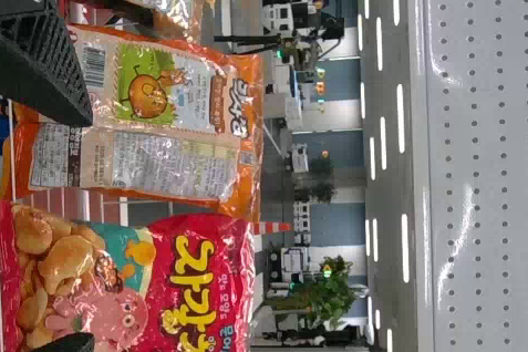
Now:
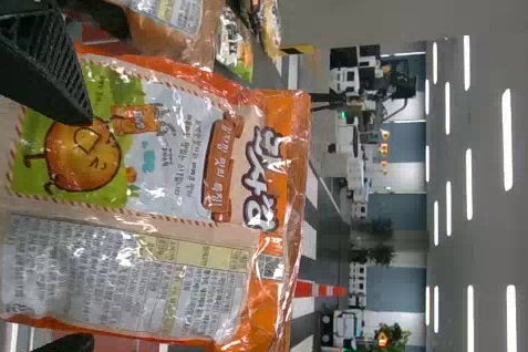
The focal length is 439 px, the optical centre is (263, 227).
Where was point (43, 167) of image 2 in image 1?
[129, 105]
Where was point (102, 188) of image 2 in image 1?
[159, 116]
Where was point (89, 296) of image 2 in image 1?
[155, 175]
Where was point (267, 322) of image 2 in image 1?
[247, 189]
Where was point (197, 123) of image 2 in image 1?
[203, 78]
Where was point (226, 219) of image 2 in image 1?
[222, 131]
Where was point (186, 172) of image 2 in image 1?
[200, 105]
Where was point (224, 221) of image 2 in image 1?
[221, 132]
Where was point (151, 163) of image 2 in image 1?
[182, 101]
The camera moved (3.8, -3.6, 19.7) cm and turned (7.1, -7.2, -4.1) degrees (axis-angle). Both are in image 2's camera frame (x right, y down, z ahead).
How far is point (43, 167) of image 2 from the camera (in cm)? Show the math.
Match in image 1: (129, 105)
Lens distortion: small
Without the rotation = (129, 105) rotated by (-7.1, 7.2, 4.1) degrees = (197, 158)
Shift in x = 197 - 43 = 154 px
Pixels from centre = 197 - 263 = -66 px
Depth = (focal length × move right - pixels from centre × move ahead) / shift = (439 × 3.8 - (-66) × 19.7) / 154 = (1668.2 - (-1300.2)) / 154 = 2968.4 / 154 = 19.3 cm
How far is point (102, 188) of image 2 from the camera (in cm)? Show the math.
Match in image 1: (159, 116)
Lens distortion: small
Without the rotation = (159, 116) rotated by (-7.1, 7.2, 4.1) degrees = (224, 169)
Shift in x = 224 - 102 = 122 px
Pixels from centre = 224 - 263 = -39 px
Depth = (focal length × move right - pixels from centre × move ahead) / shift = (439 × 3.8 - (-39) × 19.7) / 122 = (1668.2 - (-768.3)) / 122 = 2436.5 / 122 = 20.0 cm
